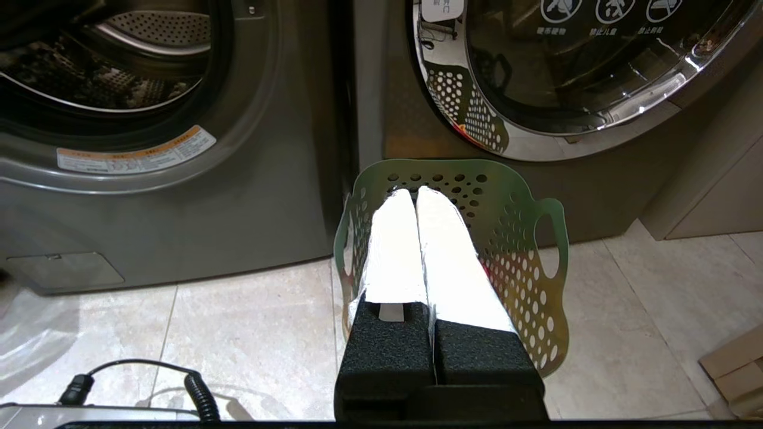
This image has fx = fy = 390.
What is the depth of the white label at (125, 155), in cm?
63.2
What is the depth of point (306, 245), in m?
0.86
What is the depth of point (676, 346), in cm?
79.3
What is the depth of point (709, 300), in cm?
86.4
